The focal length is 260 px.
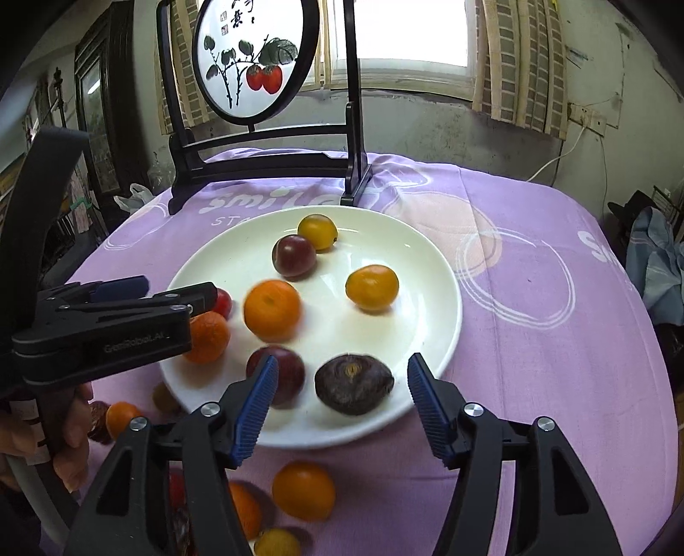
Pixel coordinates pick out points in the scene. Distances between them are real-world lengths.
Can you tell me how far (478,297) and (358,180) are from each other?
0.235m

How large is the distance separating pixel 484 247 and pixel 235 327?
0.267 m

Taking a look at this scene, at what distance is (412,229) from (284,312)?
0.149m

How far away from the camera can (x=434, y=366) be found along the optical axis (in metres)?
0.150

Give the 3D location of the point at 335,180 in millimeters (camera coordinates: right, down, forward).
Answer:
(-12, -180, 401)

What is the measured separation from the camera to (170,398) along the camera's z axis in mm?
154

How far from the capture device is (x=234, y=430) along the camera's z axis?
0.069 metres

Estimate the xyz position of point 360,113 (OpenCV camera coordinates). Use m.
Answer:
(0.023, -0.239, 0.296)

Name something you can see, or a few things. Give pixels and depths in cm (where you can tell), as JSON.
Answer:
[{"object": "white plate", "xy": [428, 274], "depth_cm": 22.3}, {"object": "dark wrinkled fruit", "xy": [354, 385], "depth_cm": 14.3}, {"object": "round painting", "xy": [249, 60]}]

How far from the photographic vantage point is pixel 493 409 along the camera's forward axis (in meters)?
0.152

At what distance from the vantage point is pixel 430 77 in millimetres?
647

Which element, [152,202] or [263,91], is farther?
[152,202]

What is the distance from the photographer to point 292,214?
29.1 cm

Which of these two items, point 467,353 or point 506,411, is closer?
point 506,411

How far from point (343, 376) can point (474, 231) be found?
9.35 inches

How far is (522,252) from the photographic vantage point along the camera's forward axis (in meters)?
0.253

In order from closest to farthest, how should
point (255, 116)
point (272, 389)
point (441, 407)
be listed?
point (441, 407) < point (272, 389) < point (255, 116)

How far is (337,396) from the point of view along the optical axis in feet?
0.467
